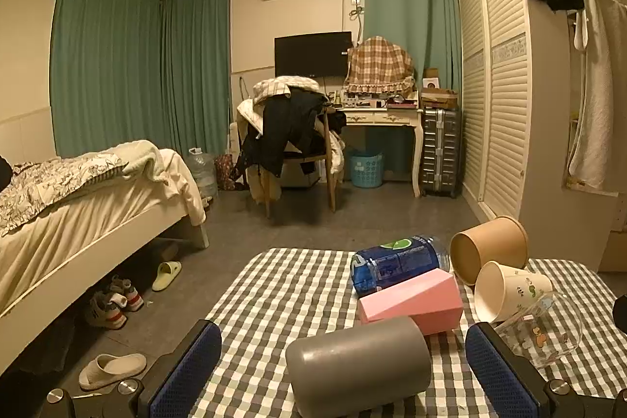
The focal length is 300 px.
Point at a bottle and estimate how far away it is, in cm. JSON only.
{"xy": [384, 266], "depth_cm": 33.3}
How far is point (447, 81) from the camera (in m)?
2.34
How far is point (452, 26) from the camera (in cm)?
207.4
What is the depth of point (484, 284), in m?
0.33
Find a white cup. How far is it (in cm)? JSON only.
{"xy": [505, 290], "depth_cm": 27.9}
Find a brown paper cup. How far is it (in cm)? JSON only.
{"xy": [500, 240], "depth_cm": 36.0}
